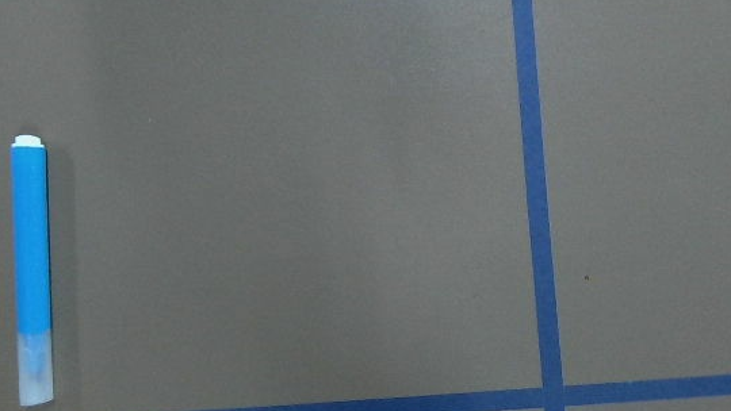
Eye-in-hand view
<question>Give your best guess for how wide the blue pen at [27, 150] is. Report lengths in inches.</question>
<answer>0.6 inches</answer>
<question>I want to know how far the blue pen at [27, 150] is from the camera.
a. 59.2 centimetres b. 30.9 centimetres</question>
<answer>b.</answer>
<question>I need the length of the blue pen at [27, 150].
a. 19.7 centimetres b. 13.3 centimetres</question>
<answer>b.</answer>
